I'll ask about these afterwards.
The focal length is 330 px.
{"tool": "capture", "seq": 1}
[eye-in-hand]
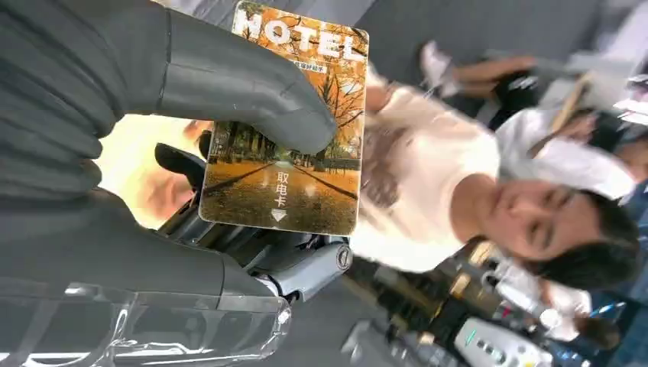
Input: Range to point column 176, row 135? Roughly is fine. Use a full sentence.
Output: In camera coordinates, point column 176, row 135 has a depth of 47 centimetres.
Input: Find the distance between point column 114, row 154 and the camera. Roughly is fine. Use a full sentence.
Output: From the viewpoint of this photo, point column 114, row 154 is 42 centimetres away.
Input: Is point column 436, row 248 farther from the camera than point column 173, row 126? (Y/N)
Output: Y
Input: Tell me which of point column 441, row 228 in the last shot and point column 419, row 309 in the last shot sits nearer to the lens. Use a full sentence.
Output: Point column 441, row 228 in the last shot and point column 419, row 309 in the last shot differ in depth, and the closer of them is point column 441, row 228 in the last shot.
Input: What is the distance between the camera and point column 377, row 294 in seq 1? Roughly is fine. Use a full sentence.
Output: Seen from the camera, point column 377, row 294 in seq 1 lies at a depth of 191 centimetres.
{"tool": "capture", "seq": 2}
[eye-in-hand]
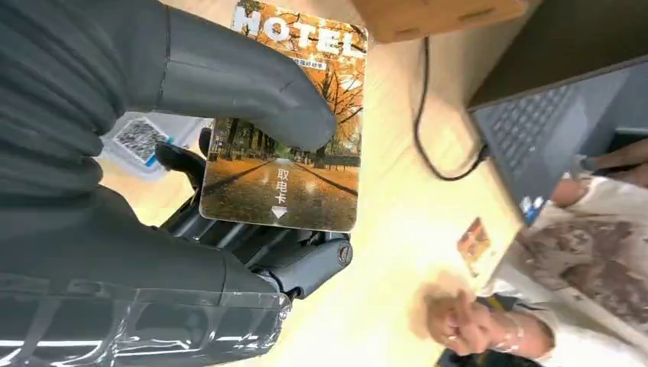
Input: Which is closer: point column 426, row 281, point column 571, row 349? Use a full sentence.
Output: Of point column 426, row 281 and point column 571, row 349, the lower depth value goes to point column 426, row 281.
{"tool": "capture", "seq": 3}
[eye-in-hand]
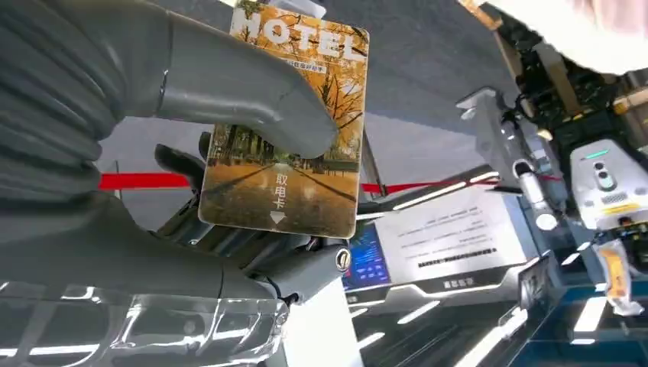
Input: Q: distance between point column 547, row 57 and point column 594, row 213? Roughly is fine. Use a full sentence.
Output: A string stretched from point column 547, row 57 to point column 594, row 213 would measure 75 centimetres.
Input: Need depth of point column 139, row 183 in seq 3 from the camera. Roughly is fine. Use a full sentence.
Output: Measured from the camera, point column 139, row 183 in seq 3 is 104 centimetres away.
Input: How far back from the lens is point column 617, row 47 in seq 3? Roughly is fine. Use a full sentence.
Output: Point column 617, row 47 in seq 3 sits 50 centimetres from the camera.
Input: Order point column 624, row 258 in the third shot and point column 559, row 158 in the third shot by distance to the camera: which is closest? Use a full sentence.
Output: Of point column 624, row 258 in the third shot and point column 559, row 158 in the third shot, the camera is closer to point column 624, row 258 in the third shot.
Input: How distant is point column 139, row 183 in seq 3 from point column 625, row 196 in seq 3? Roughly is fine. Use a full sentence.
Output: From point column 625, row 196 in seq 3 to point column 139, row 183 in seq 3 it is 176 centimetres.
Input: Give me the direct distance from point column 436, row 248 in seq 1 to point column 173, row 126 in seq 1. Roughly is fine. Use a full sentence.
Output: Point column 173, row 126 in seq 1 lies at a distance from point column 436, row 248 in seq 1 of about 56 centimetres.
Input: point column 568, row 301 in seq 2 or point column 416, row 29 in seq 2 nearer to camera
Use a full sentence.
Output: Between point column 568, row 301 in seq 2 and point column 416, row 29 in seq 2, the one that comes first in depth is point column 416, row 29 in seq 2.
